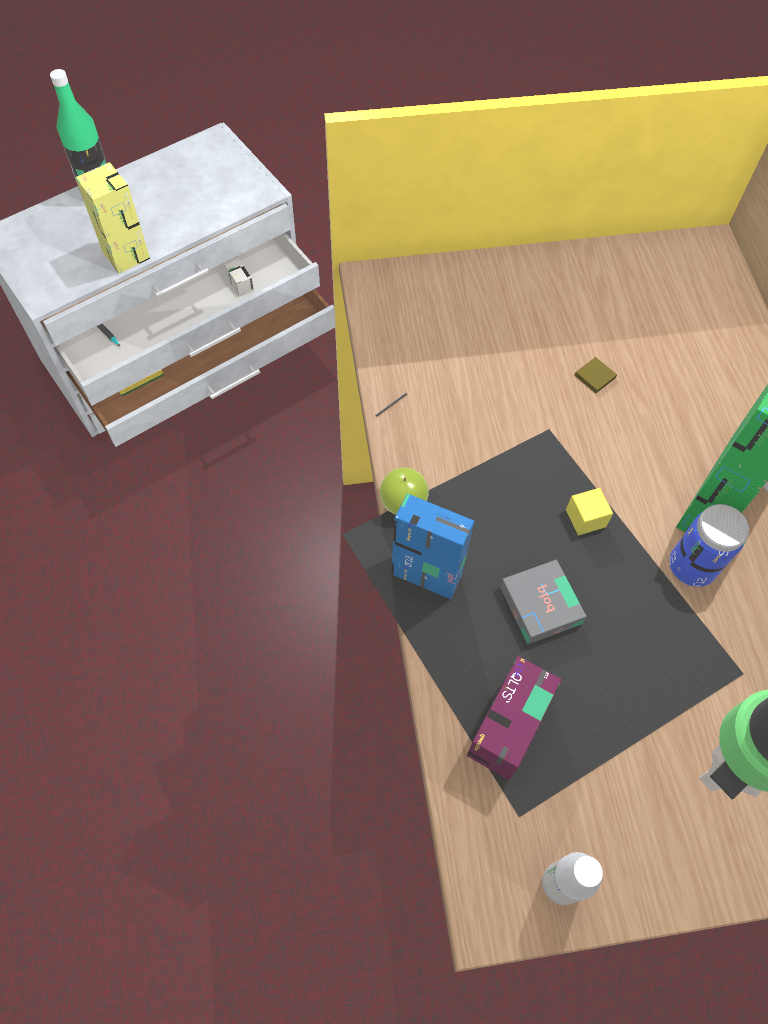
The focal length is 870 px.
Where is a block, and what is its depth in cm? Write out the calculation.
Pixel: (589, 511)
Edges: (569, 517), (608, 504)
Size in the image = √((608 - 569)² + (517 - 504)²) = 41 px
Physical size ≈ 5.7 cm
Depth = focal length · physical size / size in the image = 870 · 5.7 / 41 = 121.0 cm
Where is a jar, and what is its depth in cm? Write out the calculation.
Pixel: (709, 545)
Edges: (689, 528), (728, 562)
Size in the image = √((728 - 689)² + (562 - 528)²) = 52 px
Physical size ≈ 6.6 cm
Depth = focal length · physical size / size in the image = 870 · 6.6 / 52 = 110.4 cm
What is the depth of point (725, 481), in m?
1.114
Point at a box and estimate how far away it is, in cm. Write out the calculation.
Pixel: (514, 718)
Edges: (488, 768), (540, 668)
Size in the image = √((540 - 488)² + (768 - 668)²) = 113 px
Physical size ≈ 13.8 cm
Depth = focal length · physical size / size in the image = 870 · 13.8 / 113 = 106.2 cm
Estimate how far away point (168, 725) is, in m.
1.865
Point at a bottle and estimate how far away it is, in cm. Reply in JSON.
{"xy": [572, 878], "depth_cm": 92.0}
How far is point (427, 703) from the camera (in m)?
1.126
